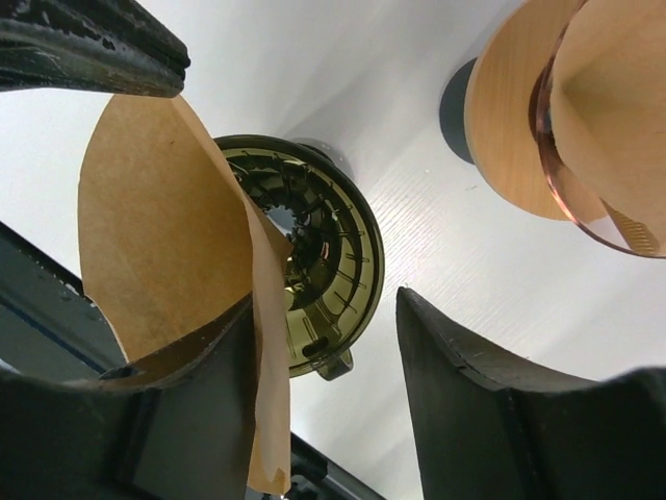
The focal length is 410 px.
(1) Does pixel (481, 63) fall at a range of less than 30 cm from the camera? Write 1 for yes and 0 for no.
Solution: 1
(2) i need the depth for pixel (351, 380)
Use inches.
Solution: 16.5 in
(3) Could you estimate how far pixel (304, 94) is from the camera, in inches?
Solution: 13.3 in
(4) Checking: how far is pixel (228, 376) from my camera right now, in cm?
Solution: 9.2 cm
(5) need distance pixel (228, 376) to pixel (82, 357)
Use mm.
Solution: 408 mm
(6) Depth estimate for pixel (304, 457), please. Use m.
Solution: 0.446 m
